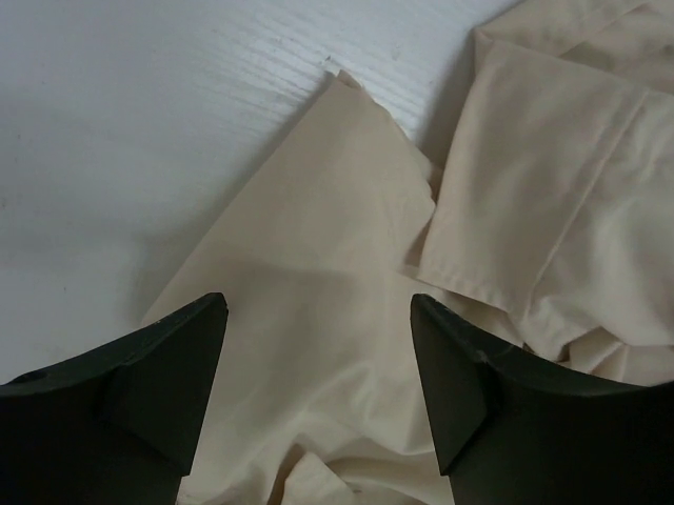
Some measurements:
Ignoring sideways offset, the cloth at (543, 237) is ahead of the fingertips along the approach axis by 4.1 cm.
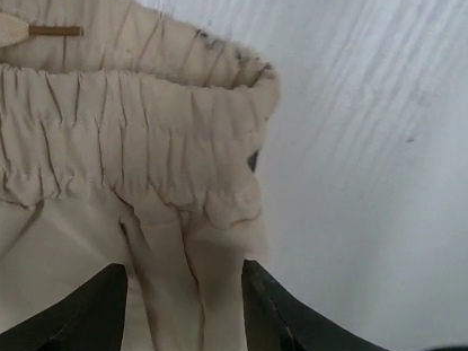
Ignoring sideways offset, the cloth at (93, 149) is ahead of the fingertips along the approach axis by 1.8 cm.
